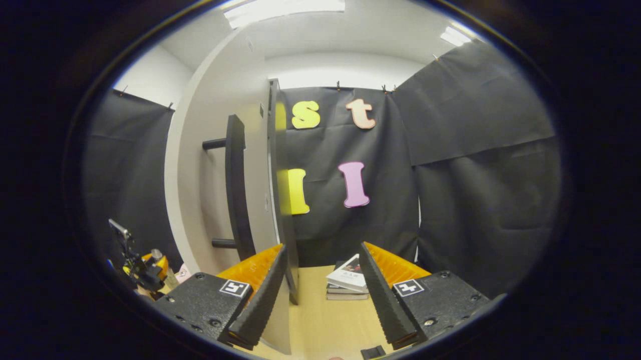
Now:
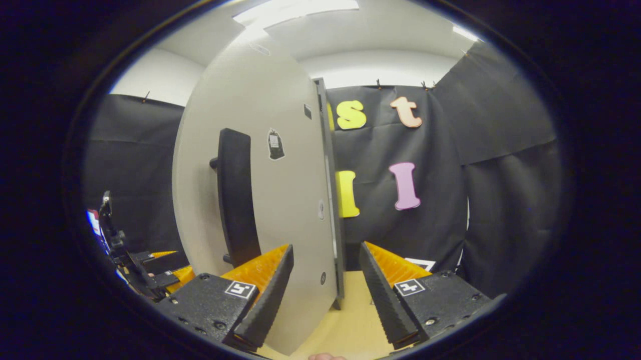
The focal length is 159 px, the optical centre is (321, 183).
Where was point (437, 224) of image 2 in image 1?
[388, 221]
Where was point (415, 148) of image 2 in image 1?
[366, 149]
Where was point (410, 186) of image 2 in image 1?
[359, 184]
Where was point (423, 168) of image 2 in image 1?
[373, 167]
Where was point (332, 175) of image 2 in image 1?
[274, 172]
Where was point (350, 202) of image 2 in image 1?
[300, 199]
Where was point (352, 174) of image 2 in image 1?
[303, 172]
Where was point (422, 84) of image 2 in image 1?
[383, 87]
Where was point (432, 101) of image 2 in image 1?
[389, 104]
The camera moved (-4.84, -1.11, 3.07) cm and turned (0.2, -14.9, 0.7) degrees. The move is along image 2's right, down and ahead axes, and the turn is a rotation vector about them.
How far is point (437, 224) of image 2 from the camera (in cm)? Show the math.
In image 1: (388, 221)
Lens distortion: too large to triangulate
Depth ≈ 74.6 cm
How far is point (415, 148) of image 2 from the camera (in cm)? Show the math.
In image 1: (366, 149)
Lens distortion: too large to triangulate
Depth ≈ 81.4 cm
